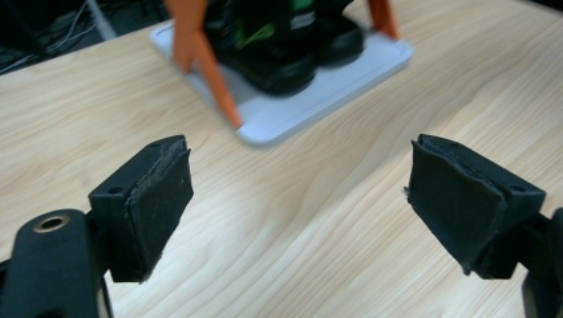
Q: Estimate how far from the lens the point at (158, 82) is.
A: Approximately 0.34m.
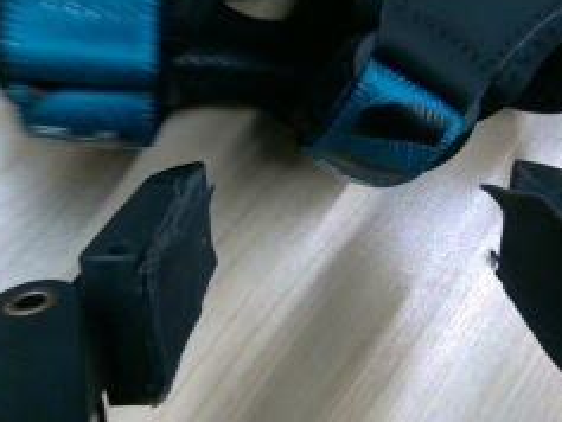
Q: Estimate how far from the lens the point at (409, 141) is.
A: Approximately 0.09m.
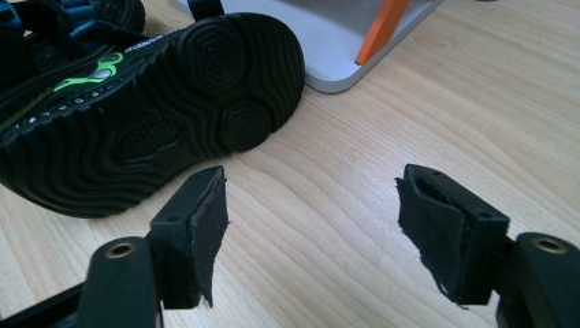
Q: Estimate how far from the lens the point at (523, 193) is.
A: Approximately 0.18m.
